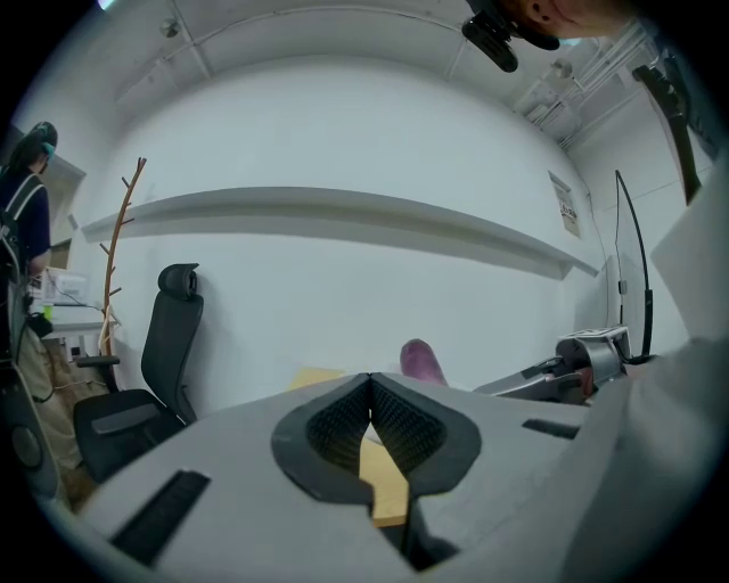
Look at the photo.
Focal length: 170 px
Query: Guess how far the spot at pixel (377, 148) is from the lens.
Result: Roughly 69.0 centimeters.
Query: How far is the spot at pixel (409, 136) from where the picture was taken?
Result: Roughly 71.9 centimeters.
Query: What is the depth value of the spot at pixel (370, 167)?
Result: Roughly 67.6 centimeters.
